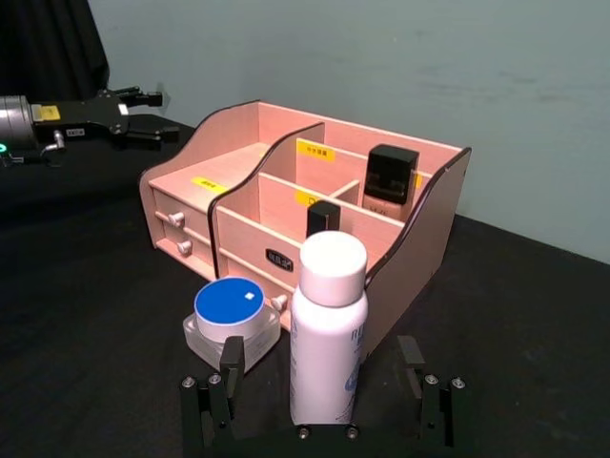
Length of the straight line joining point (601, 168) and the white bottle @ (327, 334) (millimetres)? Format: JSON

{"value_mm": 403}

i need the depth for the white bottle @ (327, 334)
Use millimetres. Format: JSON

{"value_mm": 197}

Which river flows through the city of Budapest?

The Danube

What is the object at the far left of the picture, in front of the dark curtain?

It appears to be another robotic arm fitted with a black gripper.

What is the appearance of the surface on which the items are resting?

The items rest on a black surface that appears to be covered with dark cloth.

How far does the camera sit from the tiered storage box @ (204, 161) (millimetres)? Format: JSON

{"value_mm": 451}

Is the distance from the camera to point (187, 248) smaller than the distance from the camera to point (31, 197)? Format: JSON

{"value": true}

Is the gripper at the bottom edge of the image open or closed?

The gripper is open, with its two fingers spread apart.

